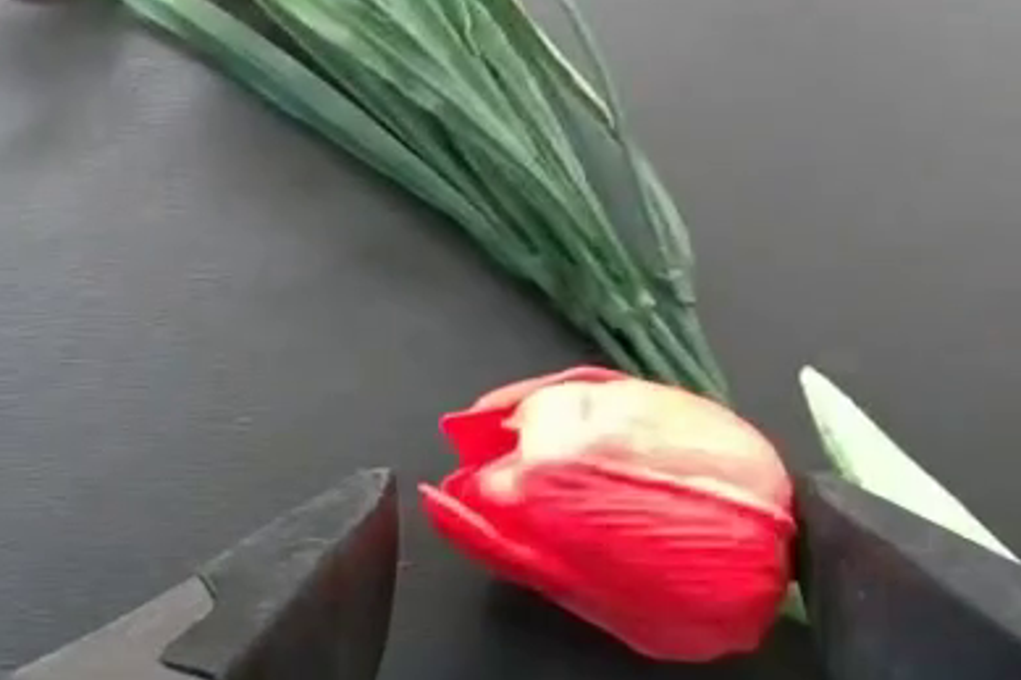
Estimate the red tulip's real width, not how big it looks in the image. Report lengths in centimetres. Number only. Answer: 3.0
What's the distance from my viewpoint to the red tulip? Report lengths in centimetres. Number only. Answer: 10.0
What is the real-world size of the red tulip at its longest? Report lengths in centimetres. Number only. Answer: 4.6
